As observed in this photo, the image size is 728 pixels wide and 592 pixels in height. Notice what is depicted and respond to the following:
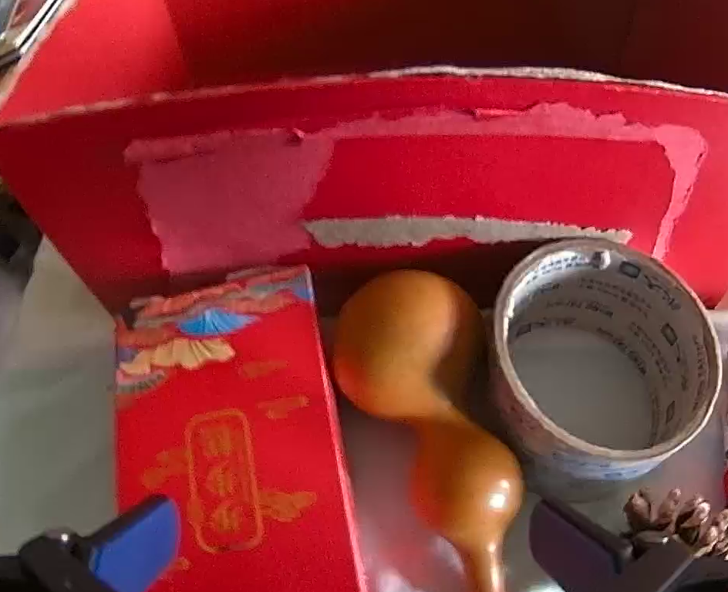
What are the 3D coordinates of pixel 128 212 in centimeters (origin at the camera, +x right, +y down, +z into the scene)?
(-8.6, -3.2, 19.8)

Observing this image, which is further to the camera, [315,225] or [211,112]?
[315,225]

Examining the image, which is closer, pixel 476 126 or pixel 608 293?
pixel 476 126

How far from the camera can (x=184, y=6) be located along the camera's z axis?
31.6 centimetres

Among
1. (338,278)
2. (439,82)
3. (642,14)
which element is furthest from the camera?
(642,14)

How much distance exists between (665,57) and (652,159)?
13.7cm

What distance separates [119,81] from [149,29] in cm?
4.9

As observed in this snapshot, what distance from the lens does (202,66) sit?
0.356m

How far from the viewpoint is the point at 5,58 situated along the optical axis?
446 mm

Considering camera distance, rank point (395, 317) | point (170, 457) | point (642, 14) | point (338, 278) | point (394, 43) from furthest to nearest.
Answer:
point (394, 43), point (642, 14), point (338, 278), point (395, 317), point (170, 457)

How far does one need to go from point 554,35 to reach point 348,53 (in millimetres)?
126

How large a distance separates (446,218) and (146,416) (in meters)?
0.123

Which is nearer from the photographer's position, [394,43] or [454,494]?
[454,494]

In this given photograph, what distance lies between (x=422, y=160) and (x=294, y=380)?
81mm

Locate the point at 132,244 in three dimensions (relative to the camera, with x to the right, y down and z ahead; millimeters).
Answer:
(-91, -22, 215)

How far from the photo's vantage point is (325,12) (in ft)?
1.042

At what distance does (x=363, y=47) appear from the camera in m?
0.337

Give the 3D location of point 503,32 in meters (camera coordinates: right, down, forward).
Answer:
(0.082, -0.159, 0.313)

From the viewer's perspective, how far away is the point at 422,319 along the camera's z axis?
0.654ft

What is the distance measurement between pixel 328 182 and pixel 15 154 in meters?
0.112

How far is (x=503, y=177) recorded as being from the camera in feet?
0.581

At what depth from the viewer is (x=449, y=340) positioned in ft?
0.657

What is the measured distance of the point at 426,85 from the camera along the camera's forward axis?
0.146m
